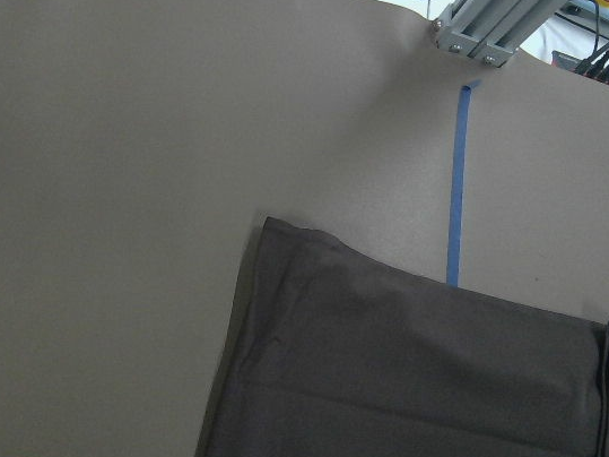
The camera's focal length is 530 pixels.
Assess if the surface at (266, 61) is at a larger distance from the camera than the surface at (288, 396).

Yes.

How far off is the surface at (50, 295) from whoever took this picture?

Its depth is about 31.7cm.

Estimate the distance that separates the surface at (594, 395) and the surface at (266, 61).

About 35.5cm, straight-line.

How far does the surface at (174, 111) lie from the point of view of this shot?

That's 37.5cm.

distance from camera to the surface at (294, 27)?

I'd say 42.6cm.

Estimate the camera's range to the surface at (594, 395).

About 39.9cm from the camera.

